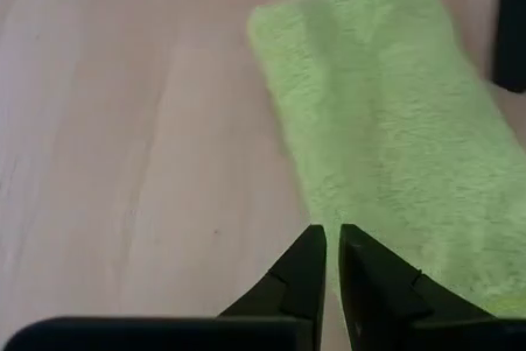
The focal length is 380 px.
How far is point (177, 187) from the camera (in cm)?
16.3
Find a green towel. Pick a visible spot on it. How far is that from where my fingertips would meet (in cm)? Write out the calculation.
Where the fingertips would meet: at (330, 247), depth ≈ 11.0 cm
Green towel: at (415, 170), depth ≈ 14.1 cm
Forward = object depth - fingertip depth = 14.1 - 11.0 = 3.1 cm
Right of the fingertips ≈ 3.5 cm
Down from the fingertips ≈ -2.3 cm
Distance = √(forward² + right² + down²) = √(3.1² + 3.5² + (-2.3)²) = 5.2 cm
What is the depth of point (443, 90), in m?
0.154
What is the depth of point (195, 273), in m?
0.151
